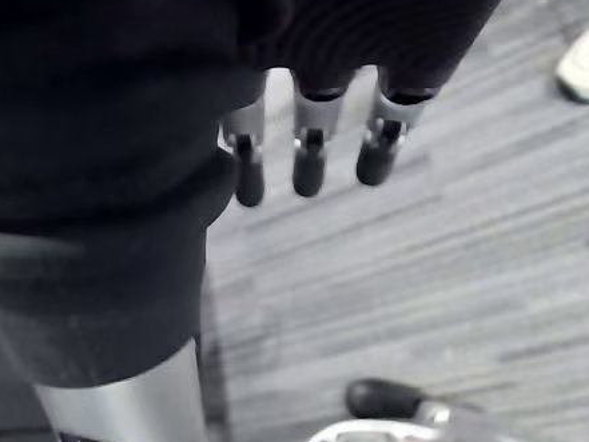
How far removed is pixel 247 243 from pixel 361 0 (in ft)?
2.083

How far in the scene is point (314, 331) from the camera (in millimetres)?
599

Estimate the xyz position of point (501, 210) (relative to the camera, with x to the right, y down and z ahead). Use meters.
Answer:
(0.278, -0.014, 0.543)

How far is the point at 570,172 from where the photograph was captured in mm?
524

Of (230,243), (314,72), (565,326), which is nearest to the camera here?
(314,72)

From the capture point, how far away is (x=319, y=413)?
1.840 feet

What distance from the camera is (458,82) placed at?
61.5 centimetres

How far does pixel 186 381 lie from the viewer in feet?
0.229

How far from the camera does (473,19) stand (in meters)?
0.078

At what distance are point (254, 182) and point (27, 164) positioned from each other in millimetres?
109

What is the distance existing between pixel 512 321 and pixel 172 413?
53.6cm

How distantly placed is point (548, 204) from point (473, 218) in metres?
0.089

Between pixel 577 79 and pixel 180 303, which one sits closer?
pixel 180 303

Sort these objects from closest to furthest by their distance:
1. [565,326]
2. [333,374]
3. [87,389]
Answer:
1. [87,389]
2. [565,326]
3. [333,374]

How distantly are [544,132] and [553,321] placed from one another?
0.814ft

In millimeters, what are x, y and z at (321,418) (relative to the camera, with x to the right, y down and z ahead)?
(40, 287, 558)

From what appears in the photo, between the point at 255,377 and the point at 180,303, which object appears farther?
the point at 255,377

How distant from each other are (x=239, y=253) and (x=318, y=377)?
9.80 inches

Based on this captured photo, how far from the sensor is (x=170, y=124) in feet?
0.166

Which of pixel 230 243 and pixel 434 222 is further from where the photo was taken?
pixel 230 243

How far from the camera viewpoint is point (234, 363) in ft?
2.096

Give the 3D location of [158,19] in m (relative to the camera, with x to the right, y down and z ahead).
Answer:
(-0.014, -0.021, 0.043)

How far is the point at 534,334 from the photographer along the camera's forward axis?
49.1cm
